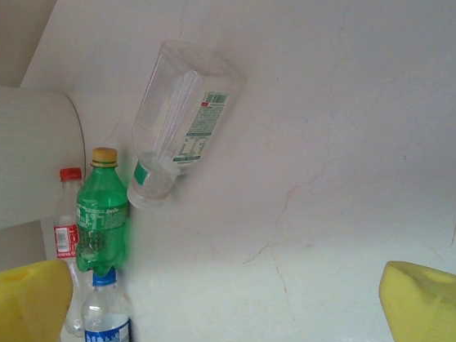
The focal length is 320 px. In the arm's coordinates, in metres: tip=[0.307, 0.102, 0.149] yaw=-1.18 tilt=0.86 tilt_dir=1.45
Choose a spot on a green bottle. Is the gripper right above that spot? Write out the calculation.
Green bottle: at (102, 212)
Where the gripper would land: (391, 206)
Offset right in the image ≈ -0.317 m
Offset up in the image ≈ -0.055 m
Image right, in the arm's axes = (cos(yaw), sin(yaw)) = (cos(-1.18), sin(-1.18)) = (0.381, -0.925)
Image up, in the arm's axes = (-sin(yaw), cos(yaw)) = (0.925, 0.381)
Move = offset right × image right + offset up × image up = -0.317 × (0.381, -0.925) + (-0.055) × (0.925, 0.381) = (-0.172, 0.272) m
Goal = tip + move = (0.307, 0.102) + (-0.172, 0.272) = (0.135, 0.374) m
Length of the move = √((-0.172)² + 0.272²) = 0.322 m
Lined up (within 0.02 m)? 0.322 ≥ 0.02, so no
